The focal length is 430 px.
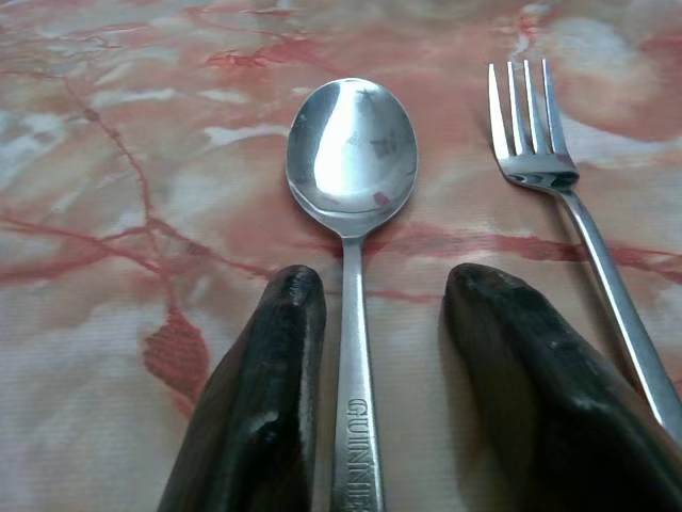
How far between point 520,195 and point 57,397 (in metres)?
0.14

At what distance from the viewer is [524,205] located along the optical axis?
0.424ft

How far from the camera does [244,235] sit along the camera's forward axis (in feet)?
0.43

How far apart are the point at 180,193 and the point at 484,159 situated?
104 millimetres

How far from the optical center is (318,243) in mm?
127

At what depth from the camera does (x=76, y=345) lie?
0.11 metres

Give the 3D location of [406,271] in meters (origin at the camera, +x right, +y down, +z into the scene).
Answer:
(0.017, 0.005, 0.116)

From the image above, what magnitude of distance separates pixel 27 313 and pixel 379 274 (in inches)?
3.86

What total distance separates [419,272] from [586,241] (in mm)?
44

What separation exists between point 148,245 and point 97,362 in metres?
0.04

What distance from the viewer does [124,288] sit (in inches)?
4.81

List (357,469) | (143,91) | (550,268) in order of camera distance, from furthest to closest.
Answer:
(143,91) → (550,268) → (357,469)

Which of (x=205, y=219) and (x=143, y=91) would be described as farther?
(x=143, y=91)

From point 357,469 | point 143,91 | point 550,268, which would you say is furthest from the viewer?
point 143,91

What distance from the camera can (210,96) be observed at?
192mm

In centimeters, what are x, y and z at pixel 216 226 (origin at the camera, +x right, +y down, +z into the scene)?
(-3.9, -0.8, 13.4)

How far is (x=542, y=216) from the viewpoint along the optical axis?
0.415 feet

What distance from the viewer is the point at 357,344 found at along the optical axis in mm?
91

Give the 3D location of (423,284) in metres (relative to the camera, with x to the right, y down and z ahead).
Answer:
(0.022, 0.008, 0.114)

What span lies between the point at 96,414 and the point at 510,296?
9.5 centimetres

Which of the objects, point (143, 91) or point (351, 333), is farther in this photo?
point (143, 91)

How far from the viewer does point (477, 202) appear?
0.429 feet

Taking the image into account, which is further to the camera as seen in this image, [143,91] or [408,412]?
[143,91]
